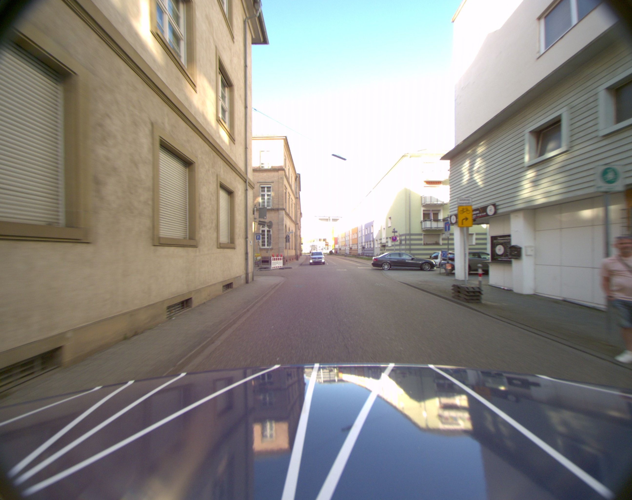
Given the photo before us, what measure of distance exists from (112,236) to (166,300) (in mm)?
1817

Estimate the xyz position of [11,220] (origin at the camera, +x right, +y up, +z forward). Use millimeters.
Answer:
(-3424, 363, 2488)

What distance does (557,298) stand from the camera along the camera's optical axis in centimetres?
694

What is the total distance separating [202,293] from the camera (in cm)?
629

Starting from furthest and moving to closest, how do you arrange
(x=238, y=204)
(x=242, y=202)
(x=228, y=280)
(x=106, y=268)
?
1. (x=242, y=202)
2. (x=238, y=204)
3. (x=228, y=280)
4. (x=106, y=268)

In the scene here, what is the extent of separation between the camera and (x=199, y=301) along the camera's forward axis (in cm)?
611

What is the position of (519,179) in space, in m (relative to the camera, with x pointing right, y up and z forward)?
(6.84, 2.46, 7.48)

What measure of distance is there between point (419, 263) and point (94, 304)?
17.3 m

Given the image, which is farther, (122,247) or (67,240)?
(122,247)

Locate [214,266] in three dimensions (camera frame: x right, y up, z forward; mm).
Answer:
(-3290, -455, 7111)

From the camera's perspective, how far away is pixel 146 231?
4.23 meters

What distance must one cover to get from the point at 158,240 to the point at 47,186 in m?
2.06

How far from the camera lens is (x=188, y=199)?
6.02 m

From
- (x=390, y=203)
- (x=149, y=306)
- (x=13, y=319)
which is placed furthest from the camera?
(x=390, y=203)

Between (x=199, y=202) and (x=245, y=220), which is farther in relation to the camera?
(x=245, y=220)

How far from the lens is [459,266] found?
11.1 metres

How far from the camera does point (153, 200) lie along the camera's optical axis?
14.5 ft

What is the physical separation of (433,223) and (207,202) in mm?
23796

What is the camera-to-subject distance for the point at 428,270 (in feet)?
58.4

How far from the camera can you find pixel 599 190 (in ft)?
11.2

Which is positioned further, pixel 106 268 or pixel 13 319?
pixel 106 268

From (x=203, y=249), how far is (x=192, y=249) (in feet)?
2.25

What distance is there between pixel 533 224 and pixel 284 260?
1924 cm
